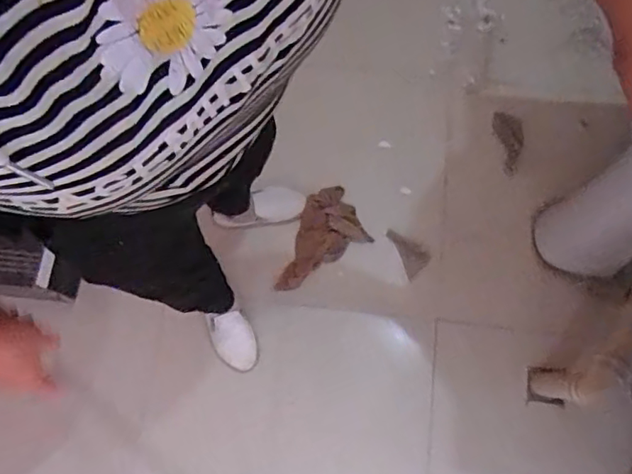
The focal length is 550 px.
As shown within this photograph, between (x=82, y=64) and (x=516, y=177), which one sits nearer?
(x=82, y=64)

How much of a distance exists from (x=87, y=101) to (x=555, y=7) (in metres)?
1.71

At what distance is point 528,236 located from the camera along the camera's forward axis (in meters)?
1.35

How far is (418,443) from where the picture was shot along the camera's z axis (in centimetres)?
123.9

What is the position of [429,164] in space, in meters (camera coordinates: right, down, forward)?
(0.293, -0.185, 1.417)

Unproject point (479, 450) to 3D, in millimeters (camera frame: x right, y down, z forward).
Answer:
(364, 475, 1225)

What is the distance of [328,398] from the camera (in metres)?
1.27

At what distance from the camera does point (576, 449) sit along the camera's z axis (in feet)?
3.92

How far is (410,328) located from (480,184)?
0.41 metres

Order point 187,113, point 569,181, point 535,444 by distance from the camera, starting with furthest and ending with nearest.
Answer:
point 569,181, point 535,444, point 187,113

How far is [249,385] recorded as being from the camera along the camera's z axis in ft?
4.04

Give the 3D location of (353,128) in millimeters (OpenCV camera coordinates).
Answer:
(98, -281, 1434)

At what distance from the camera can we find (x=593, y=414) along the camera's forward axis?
120.6 centimetres

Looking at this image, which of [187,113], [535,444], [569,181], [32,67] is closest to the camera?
[32,67]

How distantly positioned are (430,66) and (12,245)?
110.4 centimetres

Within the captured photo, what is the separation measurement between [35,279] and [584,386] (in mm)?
1152

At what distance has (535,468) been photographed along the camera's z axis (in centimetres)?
120.0

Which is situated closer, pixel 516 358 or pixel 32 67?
pixel 32 67

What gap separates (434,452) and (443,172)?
0.68 metres

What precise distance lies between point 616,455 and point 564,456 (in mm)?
110

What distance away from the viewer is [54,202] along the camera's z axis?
28.8 cm

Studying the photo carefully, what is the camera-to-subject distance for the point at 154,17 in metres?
0.25

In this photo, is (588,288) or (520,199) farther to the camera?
(520,199)
